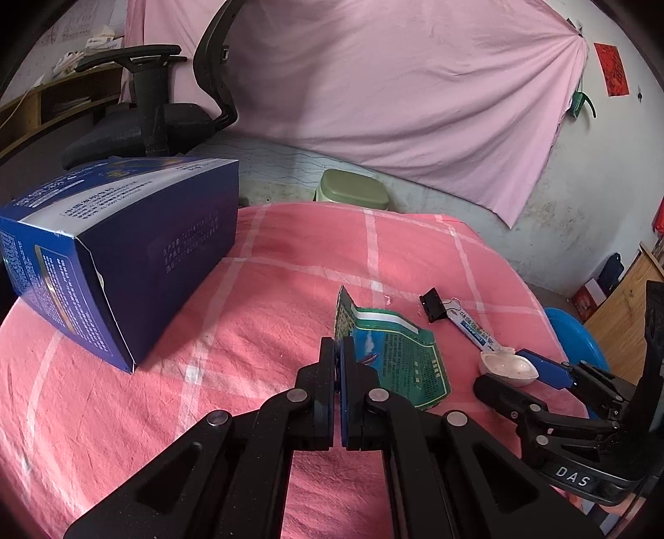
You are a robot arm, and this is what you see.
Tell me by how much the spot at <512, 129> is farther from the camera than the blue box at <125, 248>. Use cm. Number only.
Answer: 61.8
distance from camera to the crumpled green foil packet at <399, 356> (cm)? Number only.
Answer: 13.8
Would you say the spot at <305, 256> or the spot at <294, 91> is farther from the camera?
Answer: spot at <294, 91>
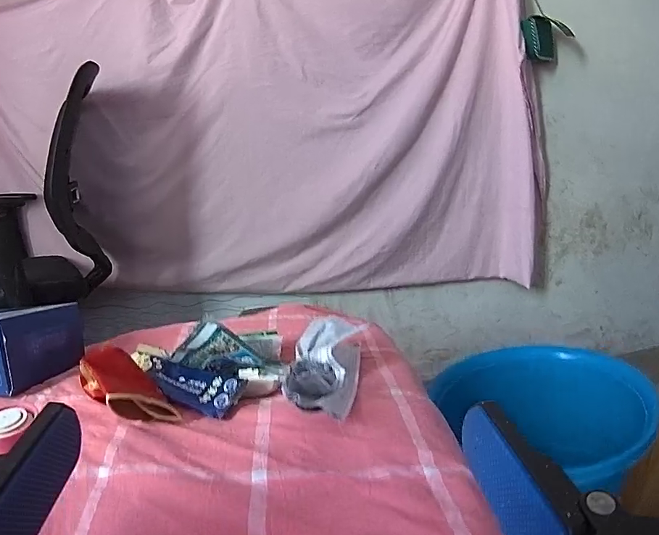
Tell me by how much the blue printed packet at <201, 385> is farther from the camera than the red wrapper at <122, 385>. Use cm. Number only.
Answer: 5.4
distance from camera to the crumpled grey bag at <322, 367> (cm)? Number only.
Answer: 31.7
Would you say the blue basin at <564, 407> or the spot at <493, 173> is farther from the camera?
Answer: spot at <493, 173>
